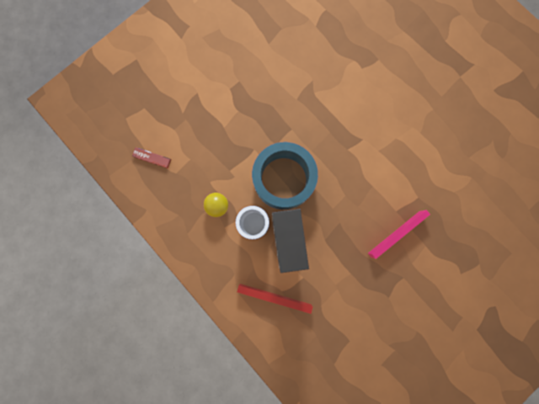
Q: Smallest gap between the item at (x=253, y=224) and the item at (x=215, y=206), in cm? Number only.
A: 2.6
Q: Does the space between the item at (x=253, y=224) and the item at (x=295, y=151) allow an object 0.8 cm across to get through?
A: yes
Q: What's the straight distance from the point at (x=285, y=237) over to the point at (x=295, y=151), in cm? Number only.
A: 17.0
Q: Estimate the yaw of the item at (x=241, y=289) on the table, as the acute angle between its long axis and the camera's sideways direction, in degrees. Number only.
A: 16
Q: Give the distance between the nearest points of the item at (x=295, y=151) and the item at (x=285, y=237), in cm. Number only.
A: 1.3
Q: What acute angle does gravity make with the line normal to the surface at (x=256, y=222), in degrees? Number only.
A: 0
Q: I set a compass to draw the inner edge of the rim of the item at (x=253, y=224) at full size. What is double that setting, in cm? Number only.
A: 3.9
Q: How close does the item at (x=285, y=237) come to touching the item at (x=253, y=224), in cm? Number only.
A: 0.6
